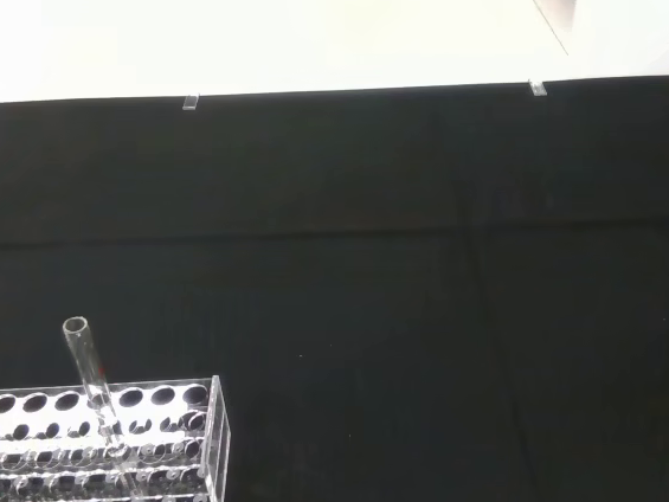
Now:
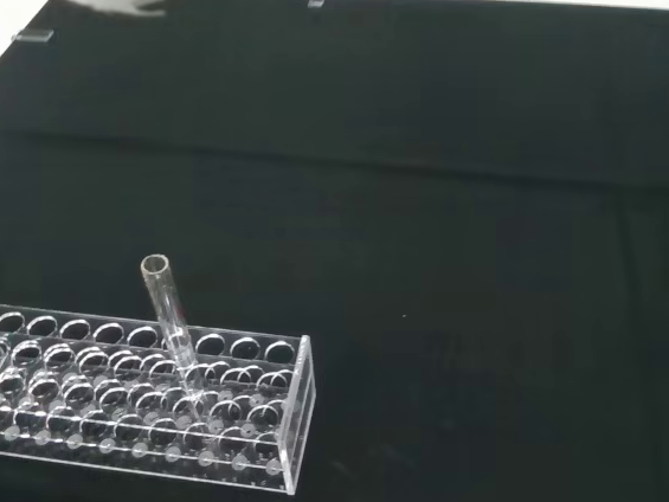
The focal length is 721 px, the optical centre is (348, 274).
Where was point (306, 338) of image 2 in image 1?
[216, 377]
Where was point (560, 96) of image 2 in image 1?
[410, 162]
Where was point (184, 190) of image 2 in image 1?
[88, 277]
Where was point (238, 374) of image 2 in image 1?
[159, 419]
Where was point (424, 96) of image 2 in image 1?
[296, 174]
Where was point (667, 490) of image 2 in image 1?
[533, 460]
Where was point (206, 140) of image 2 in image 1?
[104, 232]
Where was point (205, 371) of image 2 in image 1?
[128, 421]
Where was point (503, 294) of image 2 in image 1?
[383, 325]
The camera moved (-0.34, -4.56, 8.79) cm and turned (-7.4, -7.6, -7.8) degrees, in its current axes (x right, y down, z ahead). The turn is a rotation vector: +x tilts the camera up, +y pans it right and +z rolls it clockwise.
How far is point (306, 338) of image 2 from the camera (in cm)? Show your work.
Match in image 1: (216, 377)
Lens distortion: small
With the camera's turn undone = (216, 377) rotated by (7.4, 7.6, 7.8) degrees = (307, 271)
Parallax in y = 271 − 338 = -67 px
Pixels from centre = 271 − 274 = -3 px
Depth = (focal length × move down − pixels from centre × move ahead) ÷ parallax = (721 × (-4.56) − (-3) × 8.79) ÷ (-67) = (-3287.76 − (-26.37)) ÷ (-67) = -3261.39 ÷ (-67) = 48.7 cm
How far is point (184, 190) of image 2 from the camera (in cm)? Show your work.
Match in image 1: (88, 277)
Lens distortion: small
With the camera's turn undone = (88, 277) rotated by (7.4, 7.6, 7.8) degrees = (198, 157)
Parallax in y = 157 − 190 = -33 px
Pixels from centre = 157 − 274 = -117 px
Depth = (focal length × move down − pixels from centre × move ahead) ÷ parallax = (721 × (-4.56) − (-117) × 8.79) ÷ (-33) = (-3287.76 − (-1028.43)) ÷ (-33) = -2259.33 ÷ (-33) = 68.5 cm
